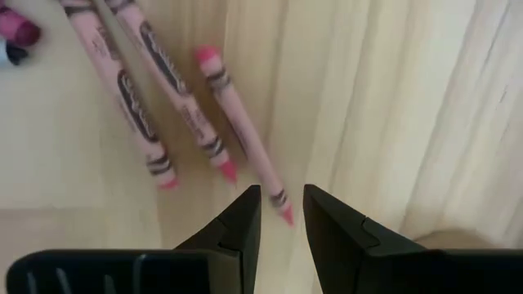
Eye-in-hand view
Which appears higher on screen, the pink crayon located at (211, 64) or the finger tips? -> the pink crayon located at (211, 64)
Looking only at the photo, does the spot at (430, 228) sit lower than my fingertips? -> yes
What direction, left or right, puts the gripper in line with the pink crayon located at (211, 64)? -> left
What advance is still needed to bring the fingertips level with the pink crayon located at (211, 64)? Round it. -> roughly 1 cm
